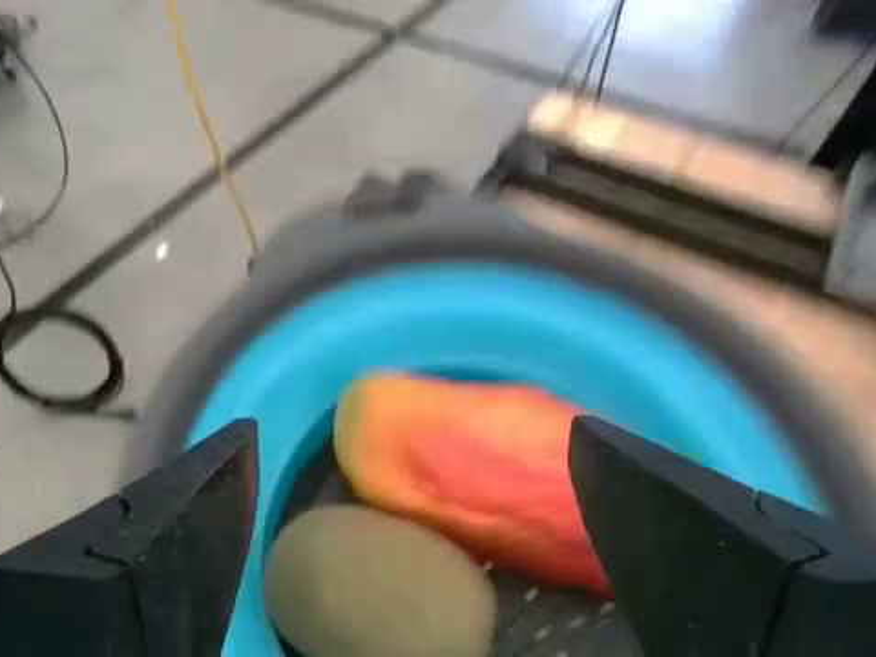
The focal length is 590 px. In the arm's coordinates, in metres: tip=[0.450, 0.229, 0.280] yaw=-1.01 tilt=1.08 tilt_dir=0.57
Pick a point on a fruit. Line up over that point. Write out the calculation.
Fruit: at (451, 448)
Spot straight below the gripper: (394, 581)
Error right in the image ≈ 0.019 m
Error up in the image ≈ 0.038 m
Image right, in the arm's axes = (cos(yaw), sin(yaw)) = (cos(-1.01), sin(-1.01)) = (0.532, -0.847)
Image up, in the arm's axes = (-sin(yaw), cos(yaw)) = (0.847, 0.532)
Move = error right × image right + error up × image up = 0.019 × (0.532, -0.847) + 0.038 × (0.847, 0.532) = (0.042, 0.004) m
New position = tip + move = (0.450, 0.229) + (0.042, 0.004) = (0.492, 0.233) m
Length of the move = √(0.042² + 0.004²) = 0.042 m
Lined up already (within 0.02 m)? 0.042 ≥ 0.02, so no
